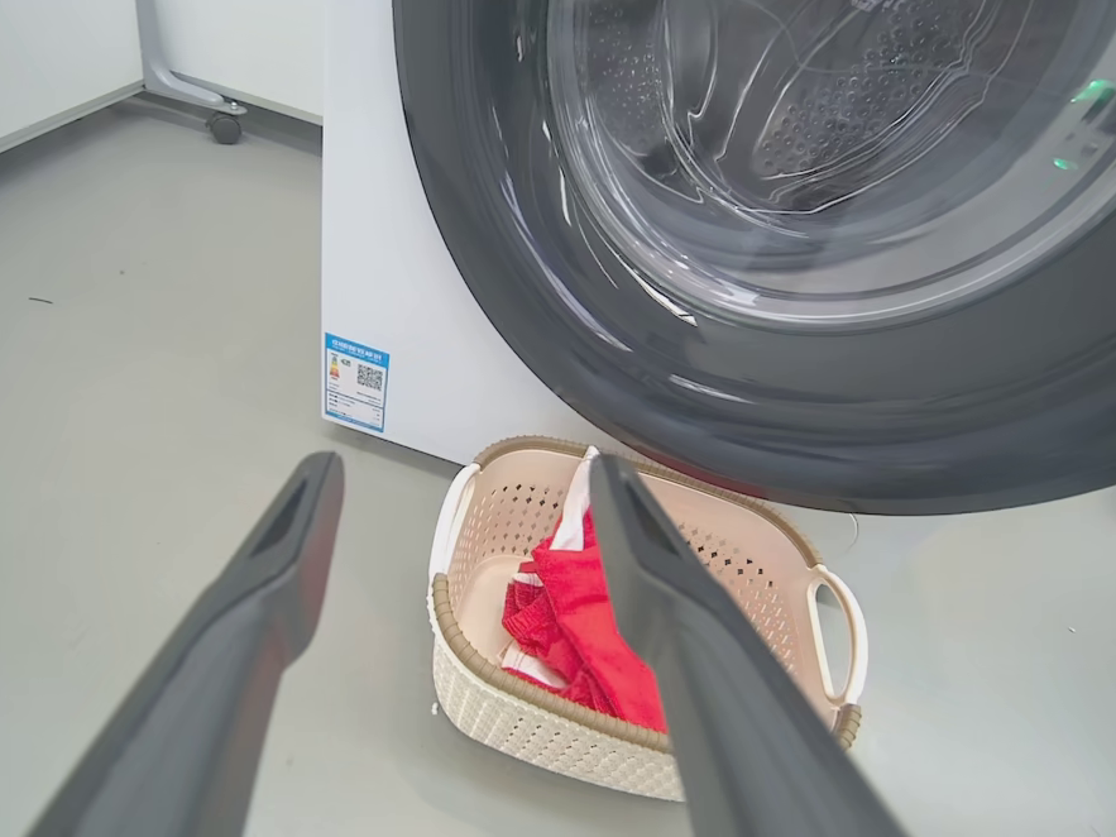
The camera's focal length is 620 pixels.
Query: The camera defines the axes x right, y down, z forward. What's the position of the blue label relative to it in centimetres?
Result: [-11.6, 1.8, 59.2]
